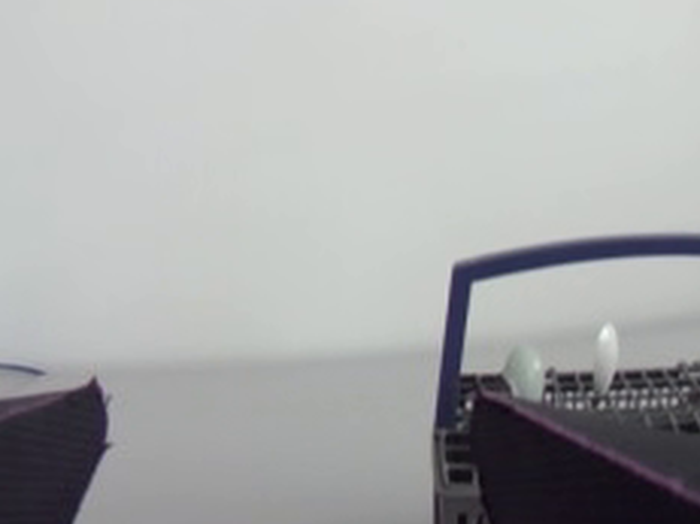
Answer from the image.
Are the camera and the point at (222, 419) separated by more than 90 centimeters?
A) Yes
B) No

B

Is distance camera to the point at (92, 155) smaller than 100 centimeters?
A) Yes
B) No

A

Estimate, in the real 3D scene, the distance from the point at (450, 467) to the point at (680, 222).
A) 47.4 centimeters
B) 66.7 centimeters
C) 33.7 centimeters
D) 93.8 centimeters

B

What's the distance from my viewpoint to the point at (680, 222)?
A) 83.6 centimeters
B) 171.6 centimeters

A

